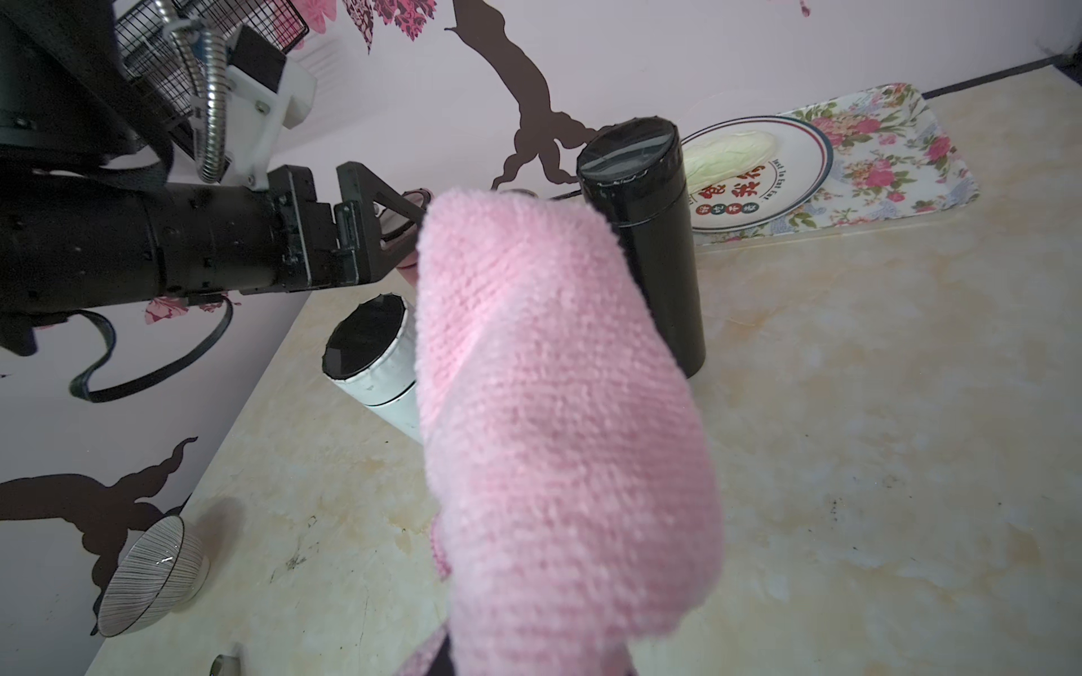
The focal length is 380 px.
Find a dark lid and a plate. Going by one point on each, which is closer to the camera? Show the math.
Dark lid: pixel (629, 167), depth ≈ 22.4 cm
Plate: pixel (764, 193), depth ≈ 44.6 cm
Compare the depths: 22.4 < 44.6
Answer: dark lid
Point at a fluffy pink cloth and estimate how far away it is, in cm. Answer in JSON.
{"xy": [568, 466], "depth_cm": 5.3}
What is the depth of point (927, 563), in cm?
24.0
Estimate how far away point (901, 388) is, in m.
0.297
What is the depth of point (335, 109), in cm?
61.6
